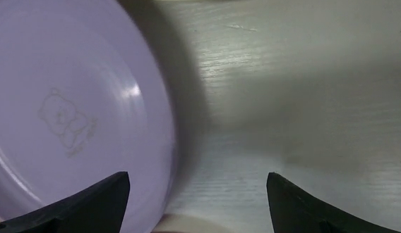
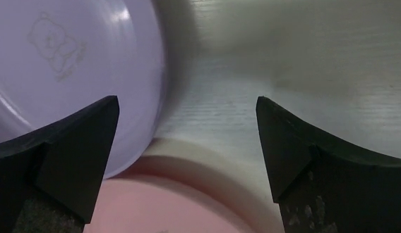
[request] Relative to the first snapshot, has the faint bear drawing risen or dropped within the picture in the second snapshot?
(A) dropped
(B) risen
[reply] B
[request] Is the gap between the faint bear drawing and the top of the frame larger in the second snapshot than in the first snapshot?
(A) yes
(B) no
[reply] B
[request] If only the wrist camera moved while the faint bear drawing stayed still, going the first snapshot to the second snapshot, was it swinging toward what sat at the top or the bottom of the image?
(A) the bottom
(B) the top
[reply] A
